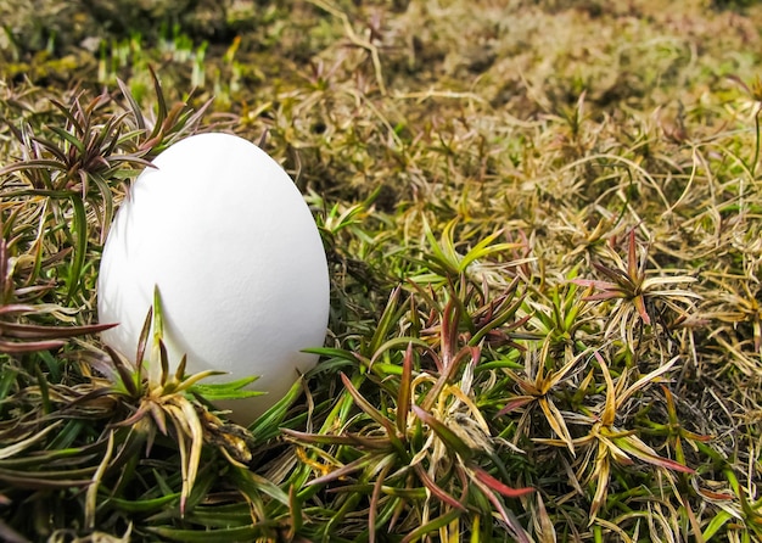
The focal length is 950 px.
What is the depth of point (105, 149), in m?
0.197
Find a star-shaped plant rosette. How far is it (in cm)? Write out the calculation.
Location: (637, 292)
Endpoints: (573, 279), (690, 307)
Size in the image = √((690 − 573)² + (307 − 279)²) = 120 px
True size ≈ 2.6 cm
Depth = focal length × true size / size in the image = 950 × 2.6 / 120 = 20.6 cm
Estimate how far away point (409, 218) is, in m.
0.268
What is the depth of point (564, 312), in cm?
21.8
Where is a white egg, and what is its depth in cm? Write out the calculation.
Location: (219, 266)
Endpoints: (166, 151), (278, 399)
Size in the image = √((278 − 166)² + (399 − 151)²) = 272 px
True size ≈ 5.4 cm
Depth = focal length × true size / size in the image = 950 × 5.4 / 272 = 18.9 cm
